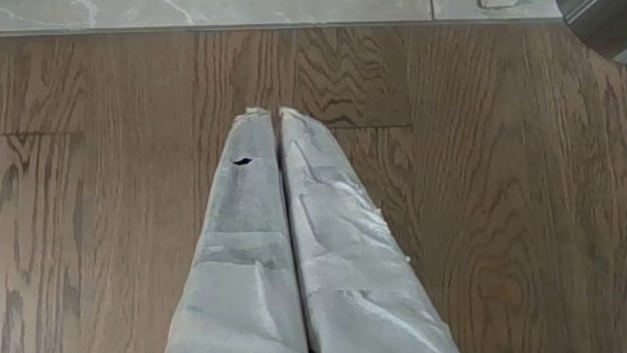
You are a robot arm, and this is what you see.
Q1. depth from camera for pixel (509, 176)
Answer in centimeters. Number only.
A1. 78.1

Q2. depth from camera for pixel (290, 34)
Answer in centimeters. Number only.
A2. 78.4

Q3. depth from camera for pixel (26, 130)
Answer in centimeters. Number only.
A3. 71.2

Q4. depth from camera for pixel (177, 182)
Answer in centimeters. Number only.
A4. 72.5

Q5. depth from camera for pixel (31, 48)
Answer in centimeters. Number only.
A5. 73.5

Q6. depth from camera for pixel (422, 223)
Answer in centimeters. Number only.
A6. 75.5

